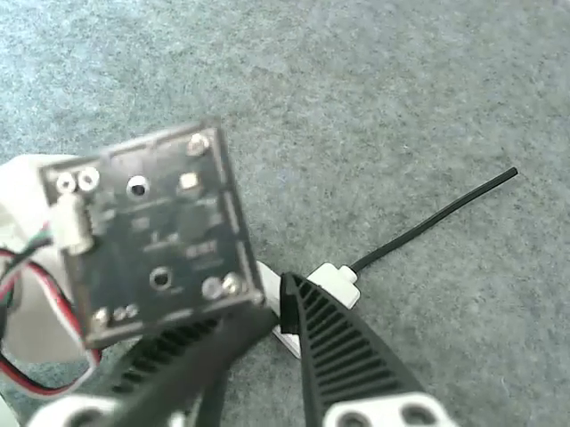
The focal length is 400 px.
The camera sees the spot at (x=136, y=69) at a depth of 29 centimeters.
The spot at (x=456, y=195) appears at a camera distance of 27 centimeters.
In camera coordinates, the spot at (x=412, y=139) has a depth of 29 centimeters.
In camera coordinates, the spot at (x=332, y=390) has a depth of 8 centimeters.
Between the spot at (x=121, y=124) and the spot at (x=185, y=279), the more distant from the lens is the spot at (x=121, y=124).
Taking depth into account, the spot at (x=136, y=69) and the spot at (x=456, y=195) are 24 centimeters apart.
